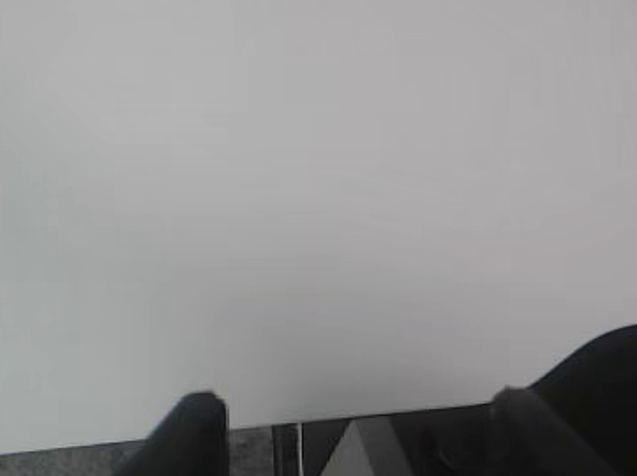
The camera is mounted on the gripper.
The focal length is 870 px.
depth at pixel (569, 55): 31.2 cm
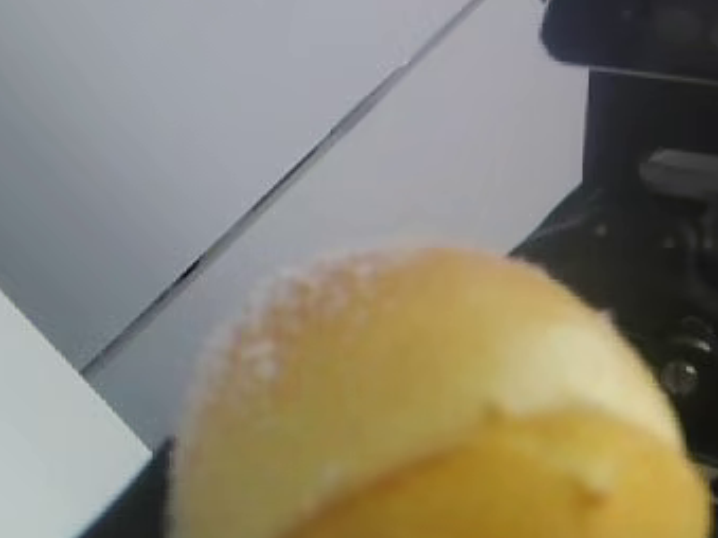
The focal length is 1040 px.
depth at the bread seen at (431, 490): 6.7 cm
